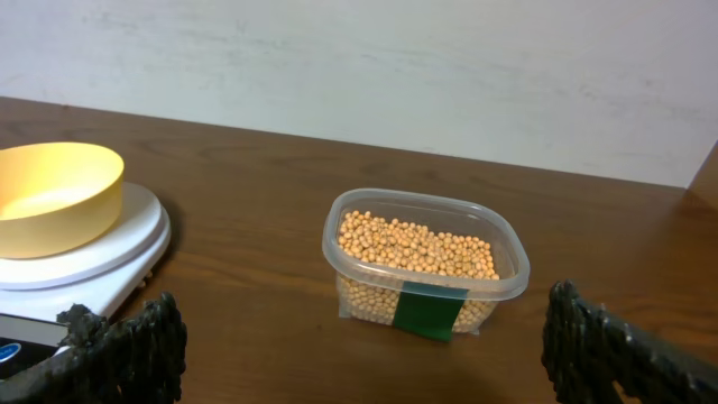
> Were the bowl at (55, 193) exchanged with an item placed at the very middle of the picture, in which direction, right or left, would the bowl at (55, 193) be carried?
right
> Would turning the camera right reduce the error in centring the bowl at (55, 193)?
no
